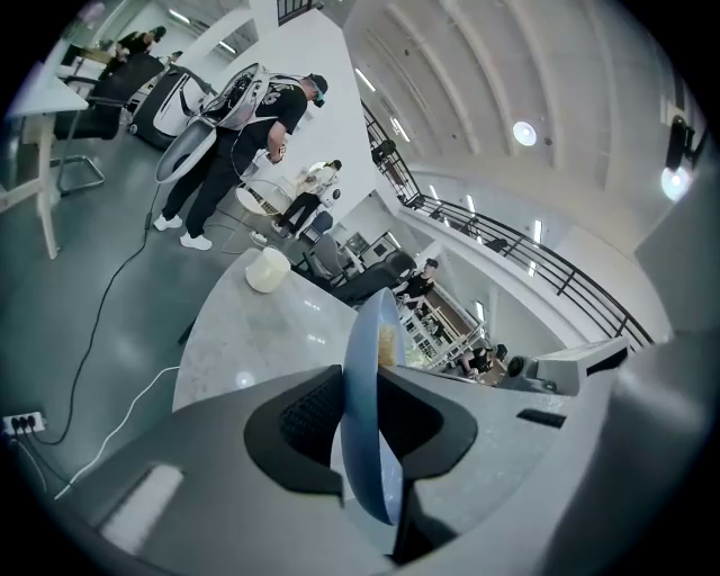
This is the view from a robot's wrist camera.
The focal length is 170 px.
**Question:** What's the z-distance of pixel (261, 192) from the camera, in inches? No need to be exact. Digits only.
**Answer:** 106

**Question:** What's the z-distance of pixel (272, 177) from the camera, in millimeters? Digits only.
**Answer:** 2613

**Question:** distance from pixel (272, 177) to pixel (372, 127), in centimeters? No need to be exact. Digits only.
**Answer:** 337

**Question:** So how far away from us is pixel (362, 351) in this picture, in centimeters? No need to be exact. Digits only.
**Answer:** 10

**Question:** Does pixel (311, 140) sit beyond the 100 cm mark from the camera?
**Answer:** yes

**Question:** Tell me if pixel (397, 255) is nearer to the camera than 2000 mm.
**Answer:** yes

